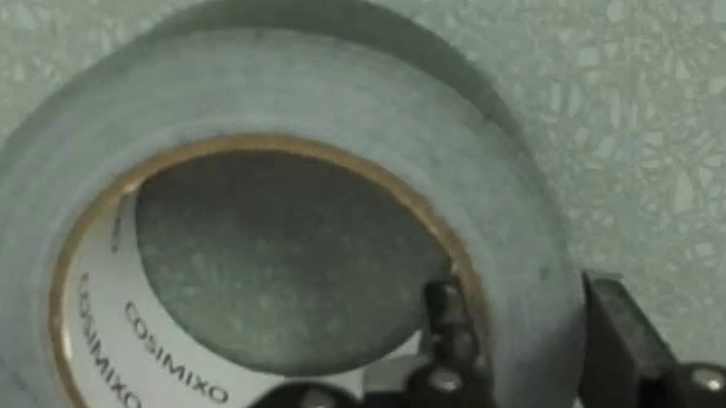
Question: What's the straight distance from the spot at pixel column 690, row 306 over to the spot at pixel column 109, row 368? Report lengths in cm. Return JSON.
Answer: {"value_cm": 14.1}

Question: Please tell me the depth of the spot at pixel column 109, row 368 as seen from the camera. Report lengths in cm. Return JSON.
Answer: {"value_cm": 17.9}

Question: delta depth the spot at pixel column 479, row 80 vs the spot at pixel column 283, row 94? Report lengths in cm. Return JSON.
Answer: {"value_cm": 5.5}

Question: Depth comparison between the spot at pixel column 690, row 306 and the spot at pixel column 386, row 143: which is farther? Return JSON.
Answer: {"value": "spot at pixel column 690, row 306"}

Question: What's the distance to the spot at pixel column 462, row 175 from the camera position? Report lengths in cm. Return JSON.
Answer: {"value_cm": 15.1}

